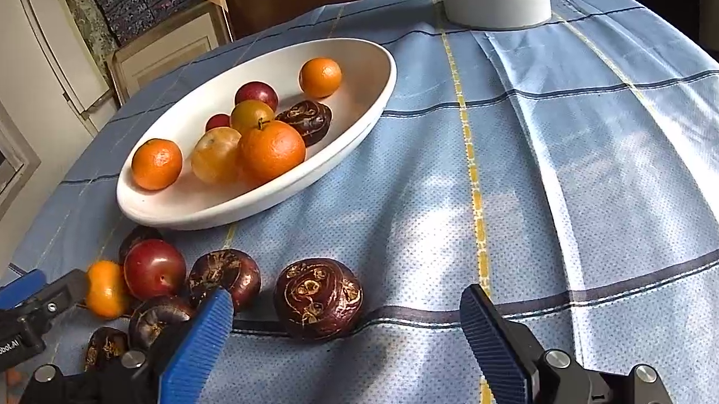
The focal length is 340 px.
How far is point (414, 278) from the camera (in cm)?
15.4
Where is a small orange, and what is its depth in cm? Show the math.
Position in the image: (272, 149)
Edge pixels: (242, 165), (298, 133)
Size in pixels = √((298 - 242)² + (165 - 133)²) = 64 px
Actual size ≈ 3.9 cm
Distance from the camera = focal length · actual size / size in pixels = 340 · 3.9 / 64 = 20.7 cm
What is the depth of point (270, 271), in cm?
18.8
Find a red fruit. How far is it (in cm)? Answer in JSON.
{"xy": [154, 265], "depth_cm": 17.6}
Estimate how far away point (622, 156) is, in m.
0.162
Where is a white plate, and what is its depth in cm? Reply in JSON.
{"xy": [207, 101], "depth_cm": 35.2}
